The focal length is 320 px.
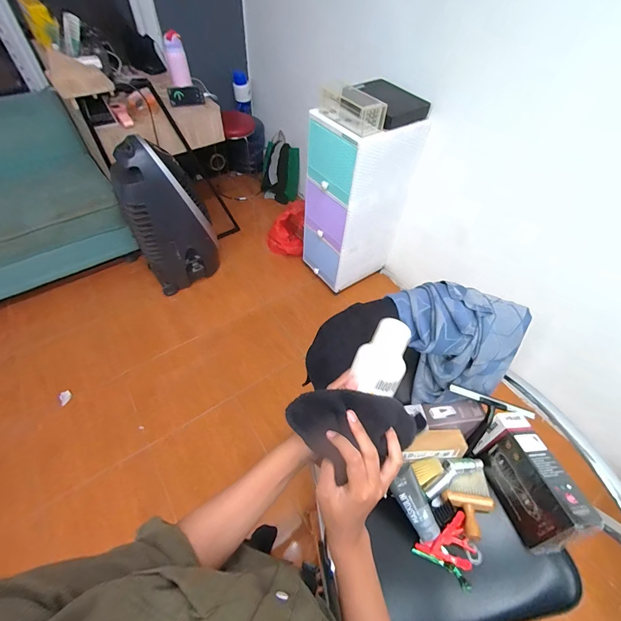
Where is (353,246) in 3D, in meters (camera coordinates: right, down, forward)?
(0.234, -0.347, 1.716)

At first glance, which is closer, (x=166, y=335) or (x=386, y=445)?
(x=386, y=445)

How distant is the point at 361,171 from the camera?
1.331m

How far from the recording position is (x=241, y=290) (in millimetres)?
2044

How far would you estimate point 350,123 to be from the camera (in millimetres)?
1309

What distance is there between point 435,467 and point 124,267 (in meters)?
2.096

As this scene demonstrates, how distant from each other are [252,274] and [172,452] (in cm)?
115.2

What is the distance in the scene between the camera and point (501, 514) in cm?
75.6

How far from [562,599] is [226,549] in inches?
31.02

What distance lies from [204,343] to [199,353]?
6.6 cm

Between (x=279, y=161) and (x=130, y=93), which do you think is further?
(x=279, y=161)

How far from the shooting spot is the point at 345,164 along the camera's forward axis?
1325 millimetres

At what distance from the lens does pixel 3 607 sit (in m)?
0.186

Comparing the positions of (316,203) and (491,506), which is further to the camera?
(316,203)

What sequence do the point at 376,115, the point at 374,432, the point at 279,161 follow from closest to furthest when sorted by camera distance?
the point at 374,432
the point at 376,115
the point at 279,161

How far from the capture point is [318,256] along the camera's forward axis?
191.1cm

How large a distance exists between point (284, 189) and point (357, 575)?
262.7cm

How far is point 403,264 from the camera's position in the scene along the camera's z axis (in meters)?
2.072

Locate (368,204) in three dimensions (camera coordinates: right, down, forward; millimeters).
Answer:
(278, -507, 1523)

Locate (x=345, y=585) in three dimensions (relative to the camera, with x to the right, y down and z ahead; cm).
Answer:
(3.8, 29.1, 33.7)

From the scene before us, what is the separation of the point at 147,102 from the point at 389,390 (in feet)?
5.936

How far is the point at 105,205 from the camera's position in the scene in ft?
5.789

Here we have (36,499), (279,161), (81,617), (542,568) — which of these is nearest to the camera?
(81,617)
